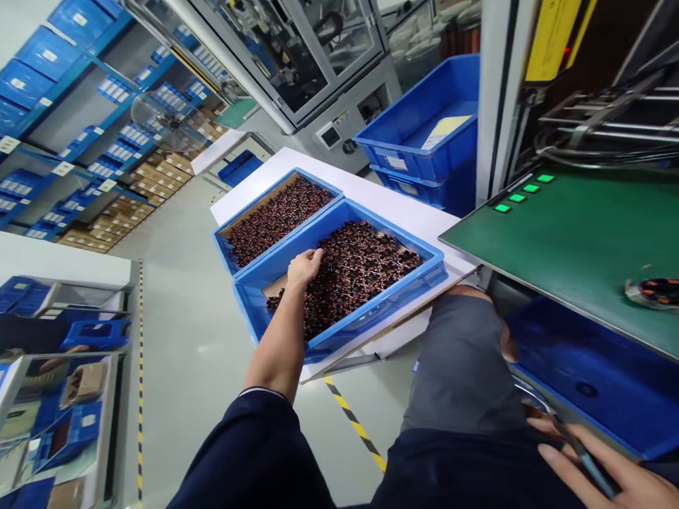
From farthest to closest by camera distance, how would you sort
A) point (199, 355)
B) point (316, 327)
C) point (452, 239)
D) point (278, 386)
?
point (199, 355) > point (316, 327) > point (452, 239) > point (278, 386)

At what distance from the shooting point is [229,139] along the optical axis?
1795mm

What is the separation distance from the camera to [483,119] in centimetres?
39.6

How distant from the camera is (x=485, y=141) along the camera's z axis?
17.25 inches

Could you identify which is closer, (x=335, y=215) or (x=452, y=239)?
(x=452, y=239)

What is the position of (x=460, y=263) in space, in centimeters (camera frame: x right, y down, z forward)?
(29.5, 3.1, 54.9)

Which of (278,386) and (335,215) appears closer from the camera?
(278,386)

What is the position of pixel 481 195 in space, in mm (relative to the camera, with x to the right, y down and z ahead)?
(383, -214, 614)

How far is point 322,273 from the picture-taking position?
0.613m

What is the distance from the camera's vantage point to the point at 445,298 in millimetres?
531

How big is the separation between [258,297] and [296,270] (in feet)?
0.768

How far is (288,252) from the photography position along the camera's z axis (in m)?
0.647

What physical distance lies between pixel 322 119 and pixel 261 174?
541 millimetres

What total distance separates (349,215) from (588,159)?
1.628ft

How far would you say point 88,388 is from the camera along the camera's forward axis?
2.101 metres

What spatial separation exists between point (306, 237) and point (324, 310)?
273 mm

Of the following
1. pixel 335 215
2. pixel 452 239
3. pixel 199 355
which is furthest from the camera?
pixel 199 355

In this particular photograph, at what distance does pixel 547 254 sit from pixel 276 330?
0.542m

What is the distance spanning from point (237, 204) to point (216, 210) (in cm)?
14.2

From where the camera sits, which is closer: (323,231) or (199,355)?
(323,231)

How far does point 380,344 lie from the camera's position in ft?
3.519

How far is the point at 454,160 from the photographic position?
0.665 m

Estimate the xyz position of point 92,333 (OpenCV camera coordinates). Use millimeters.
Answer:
(-3095, 1316, 2682)
